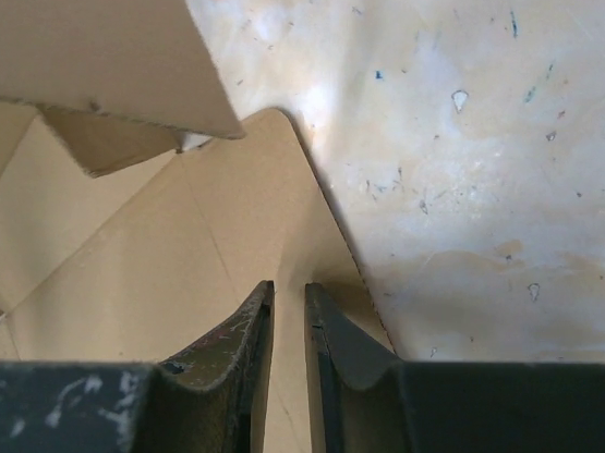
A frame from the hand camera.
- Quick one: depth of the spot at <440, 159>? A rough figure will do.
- 13 centimeters.
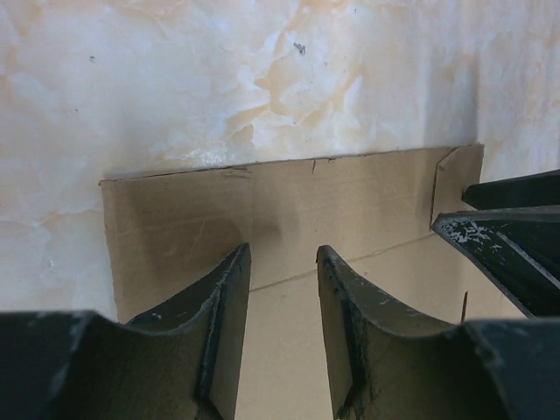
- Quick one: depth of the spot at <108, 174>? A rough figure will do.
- 12 centimeters.
